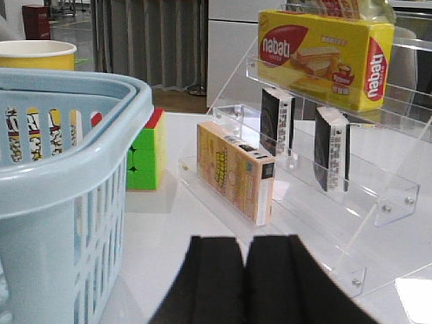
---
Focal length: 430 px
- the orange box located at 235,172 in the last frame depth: 51.4 centimetres
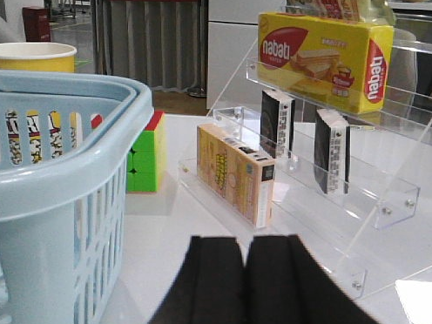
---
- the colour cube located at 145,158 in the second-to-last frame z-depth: 56.4 centimetres
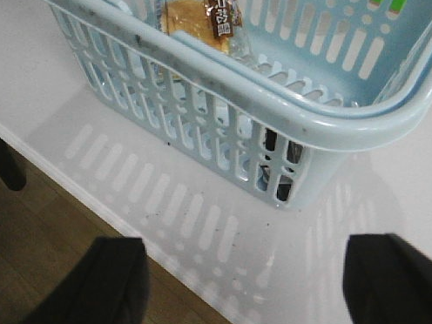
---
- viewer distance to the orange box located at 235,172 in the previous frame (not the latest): 51.3 centimetres
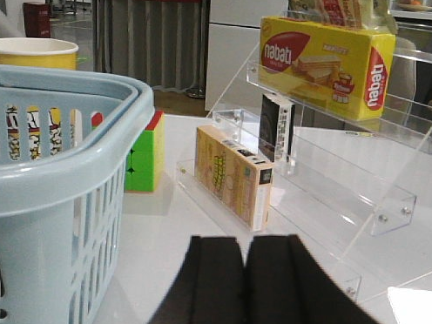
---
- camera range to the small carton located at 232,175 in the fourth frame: 51.4 centimetres
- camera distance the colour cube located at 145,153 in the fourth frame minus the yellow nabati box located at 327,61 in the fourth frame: 8.8 centimetres
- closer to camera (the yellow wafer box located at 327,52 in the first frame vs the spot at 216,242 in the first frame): the spot at 216,242 in the first frame
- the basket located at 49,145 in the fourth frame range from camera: 40.5 centimetres
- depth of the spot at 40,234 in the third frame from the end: 22.3 centimetres
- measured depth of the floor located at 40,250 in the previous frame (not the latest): 118.6 centimetres
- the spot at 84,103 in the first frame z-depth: 39.1 centimetres
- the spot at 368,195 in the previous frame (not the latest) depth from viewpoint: 40.0 centimetres
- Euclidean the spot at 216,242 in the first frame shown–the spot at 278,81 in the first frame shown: 47.3 centimetres
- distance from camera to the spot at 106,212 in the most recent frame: 33.7 centimetres
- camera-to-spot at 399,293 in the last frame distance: 42.2 centimetres
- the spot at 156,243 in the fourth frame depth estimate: 47.7 centimetres
